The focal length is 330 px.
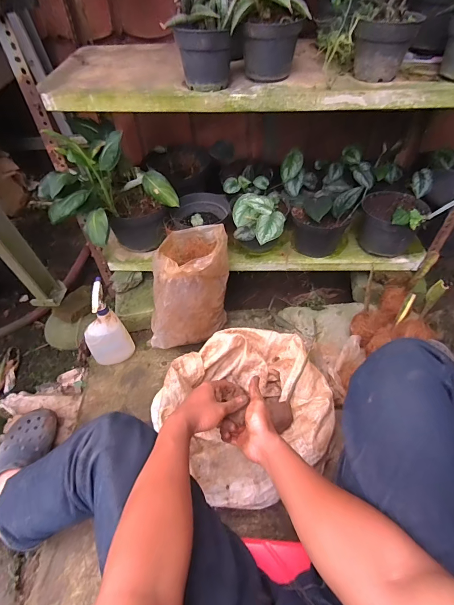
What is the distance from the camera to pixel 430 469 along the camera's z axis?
1.309ft

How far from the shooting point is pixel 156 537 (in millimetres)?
355

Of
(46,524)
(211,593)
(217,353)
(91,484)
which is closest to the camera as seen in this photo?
(211,593)

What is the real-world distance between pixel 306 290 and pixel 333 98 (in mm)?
686

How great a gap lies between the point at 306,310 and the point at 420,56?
2.242 ft

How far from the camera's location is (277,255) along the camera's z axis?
1.008 m

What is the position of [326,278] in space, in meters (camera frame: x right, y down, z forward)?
(0.363, -0.086, 1.209)

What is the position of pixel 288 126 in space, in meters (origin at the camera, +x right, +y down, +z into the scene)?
(0.195, -0.556, 1.050)

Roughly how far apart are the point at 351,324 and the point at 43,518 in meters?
0.838

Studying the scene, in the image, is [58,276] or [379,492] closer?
[379,492]

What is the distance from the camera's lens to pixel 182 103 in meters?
0.673

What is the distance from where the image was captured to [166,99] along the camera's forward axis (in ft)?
2.205

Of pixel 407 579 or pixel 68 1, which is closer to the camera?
pixel 407 579

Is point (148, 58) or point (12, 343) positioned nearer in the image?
point (148, 58)

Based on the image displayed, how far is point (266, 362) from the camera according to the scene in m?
0.879

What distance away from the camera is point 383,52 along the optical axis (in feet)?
2.118

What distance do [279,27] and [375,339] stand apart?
745mm

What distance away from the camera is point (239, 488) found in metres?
0.686

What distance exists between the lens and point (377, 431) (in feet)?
1.445

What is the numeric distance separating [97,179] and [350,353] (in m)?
0.788

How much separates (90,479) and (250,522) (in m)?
0.396

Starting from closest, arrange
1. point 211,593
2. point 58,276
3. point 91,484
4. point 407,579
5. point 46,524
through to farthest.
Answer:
point 407,579
point 211,593
point 91,484
point 46,524
point 58,276

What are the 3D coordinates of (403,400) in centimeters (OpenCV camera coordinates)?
(22.9, 12.7, 43.3)
